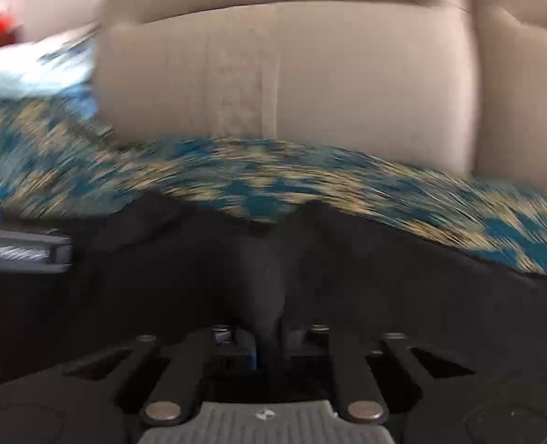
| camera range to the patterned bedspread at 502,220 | 26 centimeters |
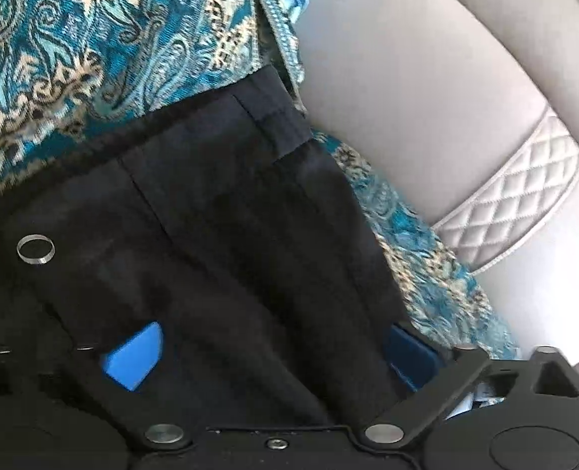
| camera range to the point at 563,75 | 34 centimeters |
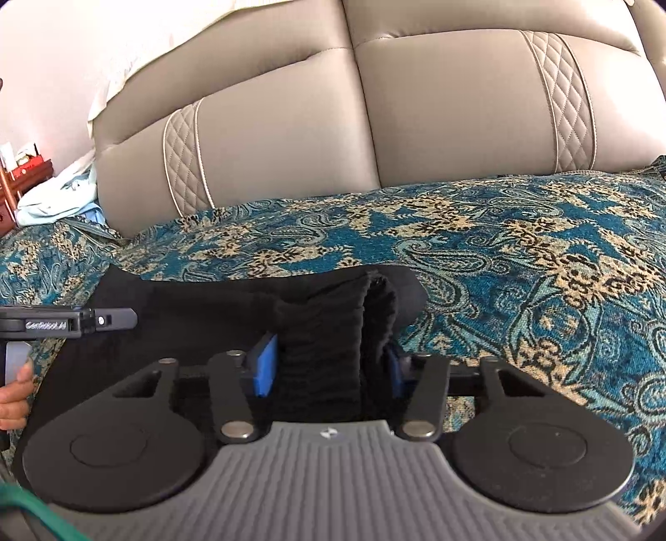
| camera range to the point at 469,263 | 21 centimeters |
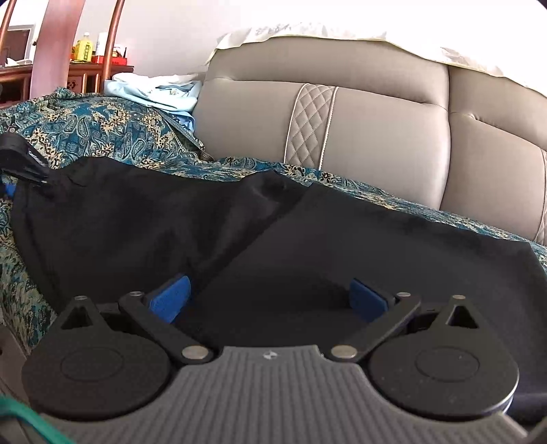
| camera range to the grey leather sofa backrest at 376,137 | 50 centimeters |
